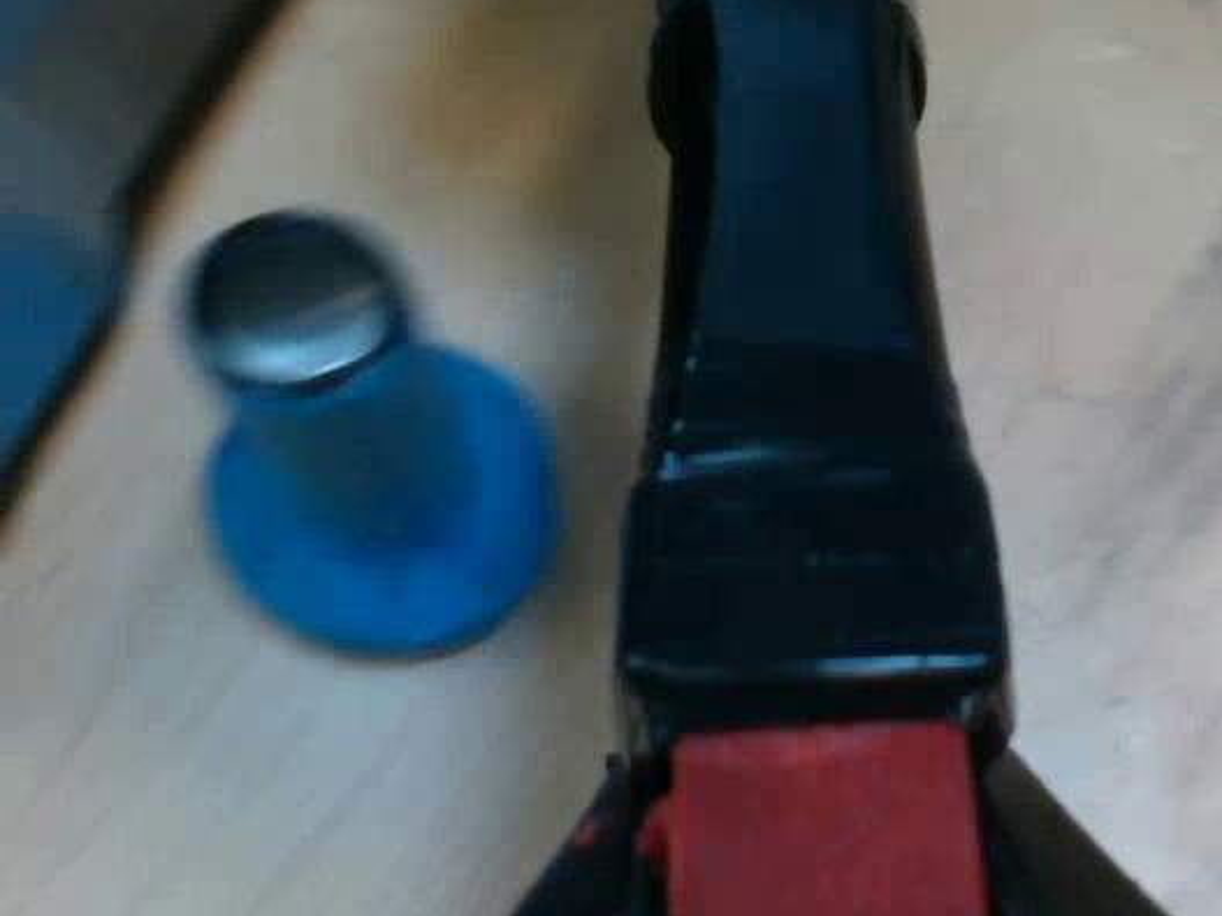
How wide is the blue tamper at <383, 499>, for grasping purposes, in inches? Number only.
1.9
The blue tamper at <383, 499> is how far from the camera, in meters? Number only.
0.182
